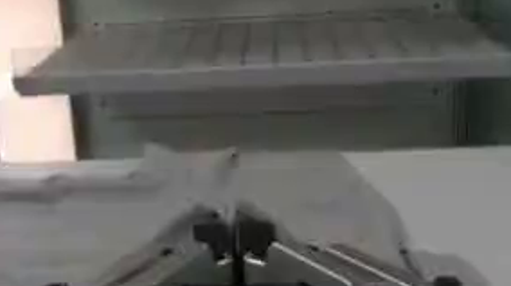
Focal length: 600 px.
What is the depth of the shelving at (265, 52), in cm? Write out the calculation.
Real size ≈ 85.8 cm
Edges: (44, 61), (498, 44)
Apparent size = √((498 − 44)² + (61 − 44)²) = 454 px
Distance = focal length × real size ÷ apparent size = 600 × 85.8 ÷ 454 = 113.4 cm
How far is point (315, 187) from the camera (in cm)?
46.6
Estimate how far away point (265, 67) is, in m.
1.036
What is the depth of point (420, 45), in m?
1.092
